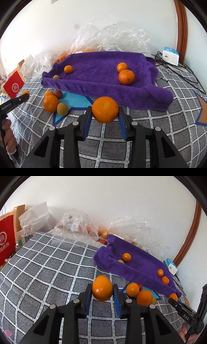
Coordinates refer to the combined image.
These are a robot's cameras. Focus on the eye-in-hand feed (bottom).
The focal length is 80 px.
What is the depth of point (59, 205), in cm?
34.9
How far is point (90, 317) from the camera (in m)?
0.11
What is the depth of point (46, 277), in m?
0.14
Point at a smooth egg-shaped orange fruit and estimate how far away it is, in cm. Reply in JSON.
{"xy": [102, 287], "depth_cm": 10.1}
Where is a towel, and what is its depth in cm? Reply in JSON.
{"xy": [136, 263], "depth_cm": 29.0}
